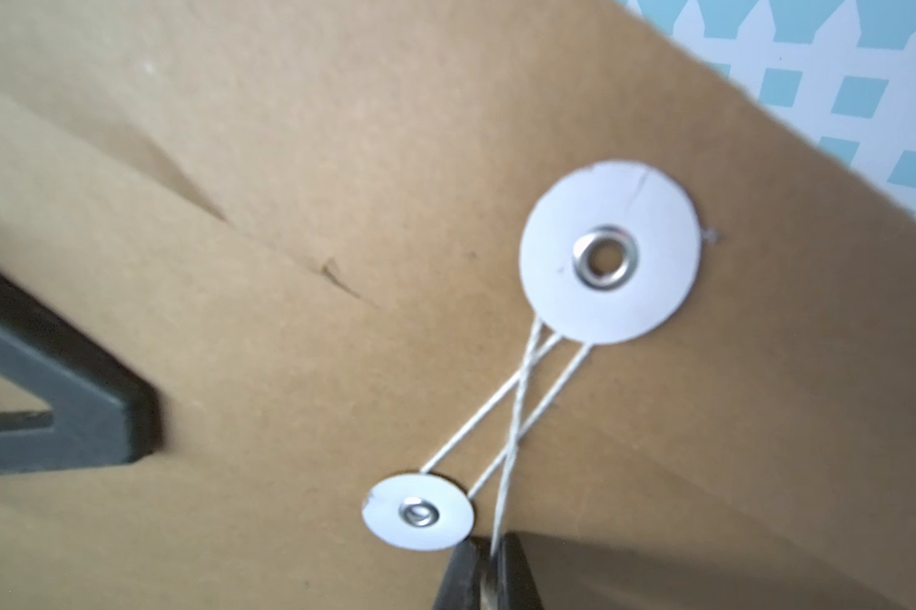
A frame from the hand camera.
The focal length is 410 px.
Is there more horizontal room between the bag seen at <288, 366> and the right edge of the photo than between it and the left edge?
yes
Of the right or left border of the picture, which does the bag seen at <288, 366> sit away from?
right
